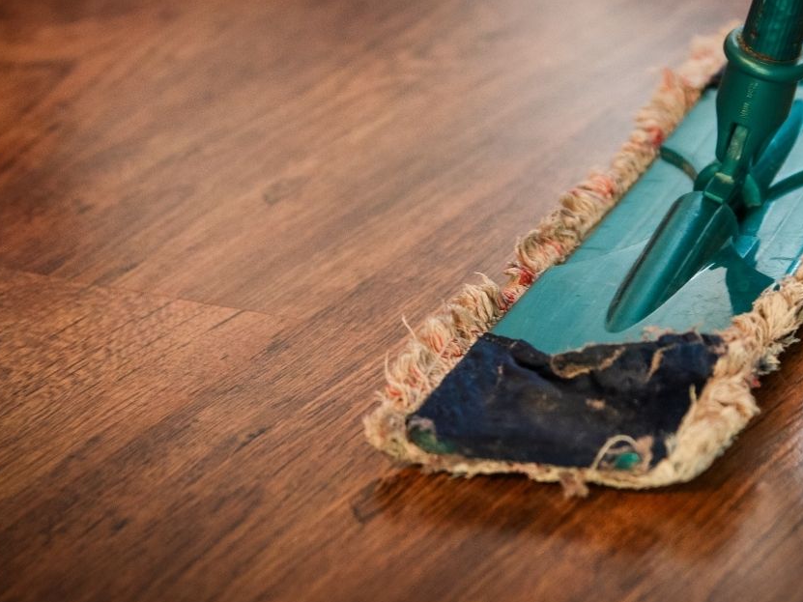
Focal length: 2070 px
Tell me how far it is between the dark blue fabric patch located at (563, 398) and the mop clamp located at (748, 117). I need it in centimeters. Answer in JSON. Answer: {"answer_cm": 19.7}
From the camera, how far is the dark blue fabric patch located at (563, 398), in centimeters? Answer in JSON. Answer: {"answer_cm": 98.8}
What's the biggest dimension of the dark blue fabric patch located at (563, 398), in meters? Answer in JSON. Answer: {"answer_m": 0.144}
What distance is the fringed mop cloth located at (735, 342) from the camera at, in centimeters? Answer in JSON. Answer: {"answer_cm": 99.5}
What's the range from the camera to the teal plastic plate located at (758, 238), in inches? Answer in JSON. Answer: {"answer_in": 42.9}
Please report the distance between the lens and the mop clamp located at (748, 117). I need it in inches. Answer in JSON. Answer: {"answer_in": 42.9}
